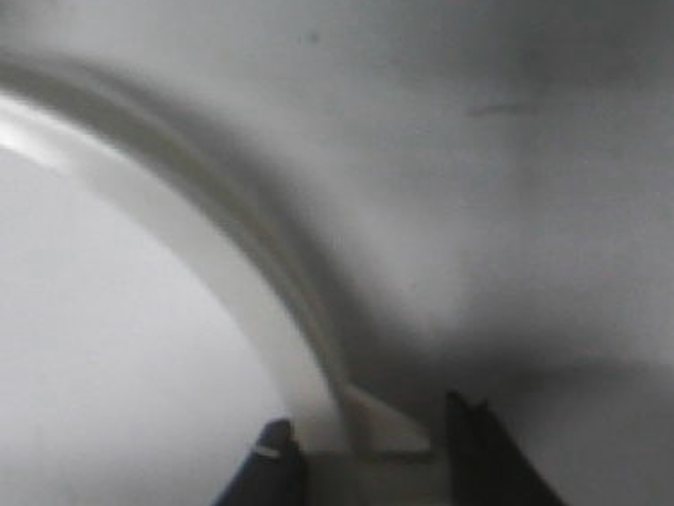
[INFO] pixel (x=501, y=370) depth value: 0.127m
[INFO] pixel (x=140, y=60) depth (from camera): 0.122m
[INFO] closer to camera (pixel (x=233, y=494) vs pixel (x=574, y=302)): Pixel (x=233, y=494)
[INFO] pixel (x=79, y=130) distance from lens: 0.108m
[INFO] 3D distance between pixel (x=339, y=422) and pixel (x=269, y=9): 0.056m
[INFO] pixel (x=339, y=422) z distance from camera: 0.113m
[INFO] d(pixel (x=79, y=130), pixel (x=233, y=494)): 0.047m
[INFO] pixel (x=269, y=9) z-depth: 0.119m
